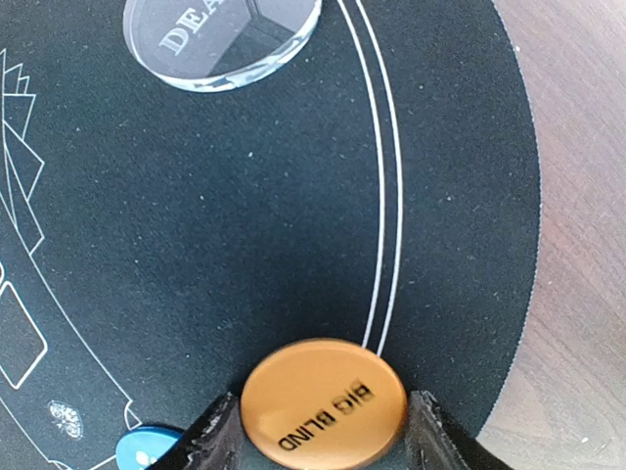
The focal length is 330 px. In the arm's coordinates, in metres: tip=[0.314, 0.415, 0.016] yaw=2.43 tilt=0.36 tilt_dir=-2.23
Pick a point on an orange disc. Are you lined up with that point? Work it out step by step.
Orange disc: pixel (325, 401)
Going straight down, the gripper lands at: (322, 410)
Offset right in the image ≈ 0.001 m
Offset up in the image ≈ 0.008 m
Image right, in the arm's axes = (cos(yaw), sin(yaw)) = (cos(2.43), sin(2.43)) = (-0.757, 0.653)
Image up, in the arm's axes = (-sin(yaw), cos(yaw)) = (-0.653, -0.757)
Move = offset right × image right + offset up × image up = 0.001 × (-0.757, 0.653) + 0.008 × (-0.653, -0.757) = (-0.006, -0.005) m
Target = tip + move = (0.314, 0.415) + (-0.006, -0.005) = (0.308, 0.410) m
Length of the move = √((-0.006)² + (-0.005)²) = 0.008 m
Lined up (within 0.02 m)? 0.008 < 0.02, so yes
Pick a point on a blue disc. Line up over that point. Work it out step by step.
Blue disc: pixel (144, 445)
Going straight down, the gripper lands at: (322, 410)
Offset right in the image ≈ -0.064 m
Offset up in the image ≈ -0.019 m
Image right, in the arm's axes = (cos(yaw), sin(yaw)) = (cos(2.43), sin(2.43)) = (-0.757, 0.653)
Image up, in the arm's axes = (-sin(yaw), cos(yaw)) = (-0.653, -0.757)
Move = offset right × image right + offset up × image up = -0.064 × (-0.757, 0.653) + (-0.019) × (-0.653, -0.757) = (0.061, -0.027) m
Target = tip + move = (0.314, 0.415) + (0.061, -0.027) = (0.375, 0.388) m
Length of the move = √(0.061² + (-0.027)²) = 0.067 m
Already lined up (within 0.02 m)? 0.067 ≥ 0.02, so no
